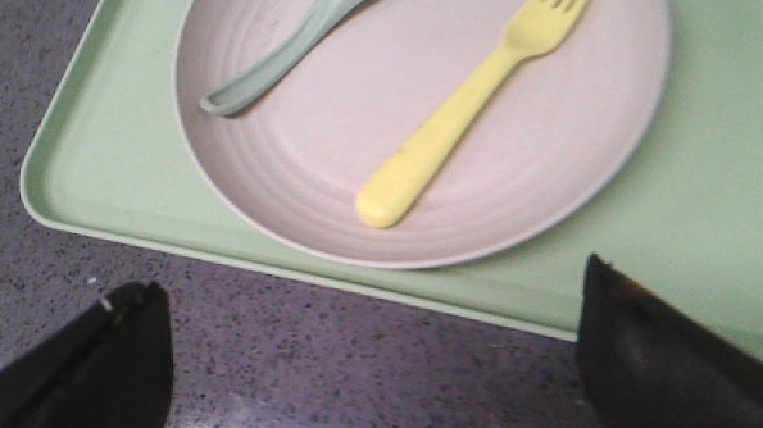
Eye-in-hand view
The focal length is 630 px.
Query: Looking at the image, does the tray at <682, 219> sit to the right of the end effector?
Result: Yes.
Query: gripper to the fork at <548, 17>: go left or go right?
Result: Right.
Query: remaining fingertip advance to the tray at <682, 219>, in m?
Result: 0.129 m.
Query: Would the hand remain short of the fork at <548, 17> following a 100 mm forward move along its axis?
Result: Yes.
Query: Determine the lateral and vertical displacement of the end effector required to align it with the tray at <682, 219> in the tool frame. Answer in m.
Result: 0.125 m to the right and 0.043 m down.
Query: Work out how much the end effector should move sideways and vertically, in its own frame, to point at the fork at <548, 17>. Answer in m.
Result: 0.085 m to the right and 0.025 m up.
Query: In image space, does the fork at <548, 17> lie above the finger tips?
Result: Yes.
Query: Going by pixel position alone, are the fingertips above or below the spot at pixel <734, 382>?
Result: Above.
